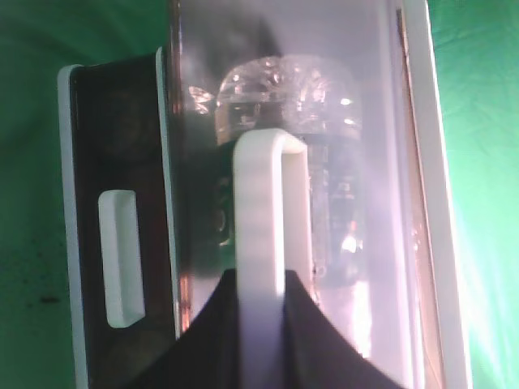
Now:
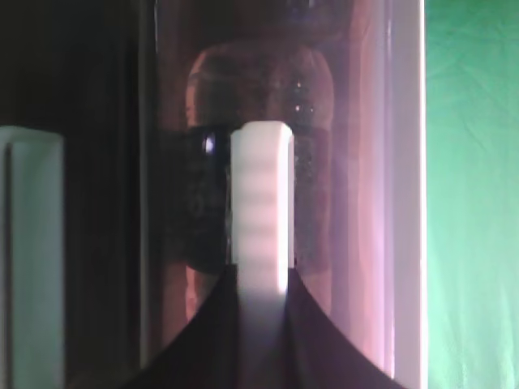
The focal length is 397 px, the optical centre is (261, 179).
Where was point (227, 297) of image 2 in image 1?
on the gripper
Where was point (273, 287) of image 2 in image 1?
moved
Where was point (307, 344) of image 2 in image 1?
on the gripper
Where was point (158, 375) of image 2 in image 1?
on the gripper
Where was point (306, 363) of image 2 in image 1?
on the gripper
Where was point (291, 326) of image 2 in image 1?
on the gripper
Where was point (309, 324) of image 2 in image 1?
on the gripper
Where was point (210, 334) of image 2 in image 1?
on the gripper
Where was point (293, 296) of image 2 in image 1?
on the gripper
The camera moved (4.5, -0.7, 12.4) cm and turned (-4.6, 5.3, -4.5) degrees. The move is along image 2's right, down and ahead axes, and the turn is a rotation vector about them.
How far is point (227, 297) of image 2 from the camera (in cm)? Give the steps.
Match in image 1: it moves with the camera, so can't triangulate
Depth by eye ~ 9.6 cm
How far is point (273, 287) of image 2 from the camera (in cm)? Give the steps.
Match in image 1: it moved, so can't triangulate
Depth by eye ~ 9.8 cm
